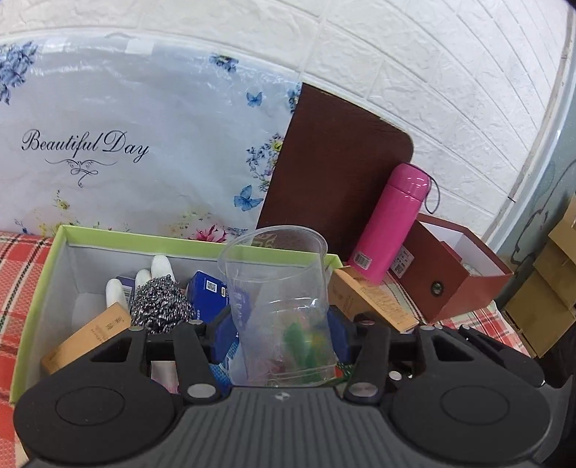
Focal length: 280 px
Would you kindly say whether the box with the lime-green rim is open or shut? It is open.
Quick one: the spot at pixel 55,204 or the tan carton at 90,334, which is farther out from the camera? The spot at pixel 55,204
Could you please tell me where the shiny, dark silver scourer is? The scourer is inside the box with the lime-green rim.
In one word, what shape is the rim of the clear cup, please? Round
